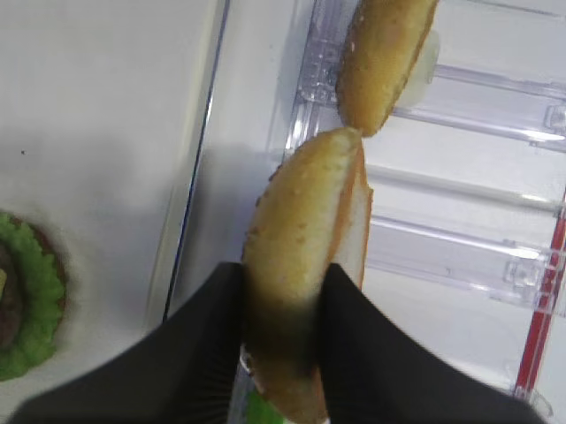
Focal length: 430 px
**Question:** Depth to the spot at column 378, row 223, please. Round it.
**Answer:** Around 0.27 meters.

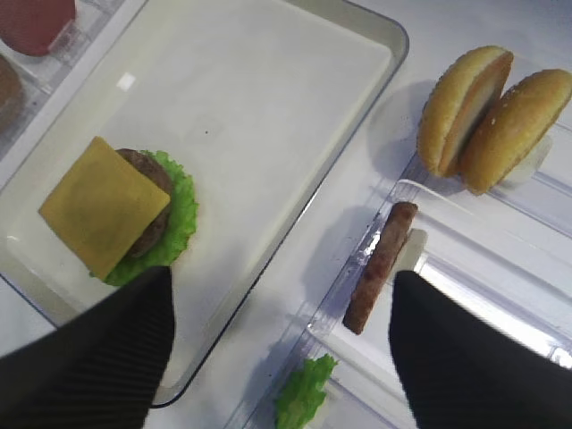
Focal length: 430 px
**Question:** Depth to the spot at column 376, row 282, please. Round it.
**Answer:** Around 0.25 meters.

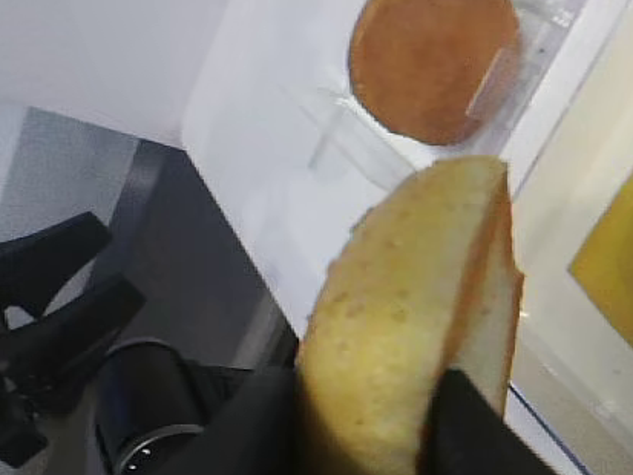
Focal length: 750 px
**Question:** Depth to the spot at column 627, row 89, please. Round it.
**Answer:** Around 0.34 meters.

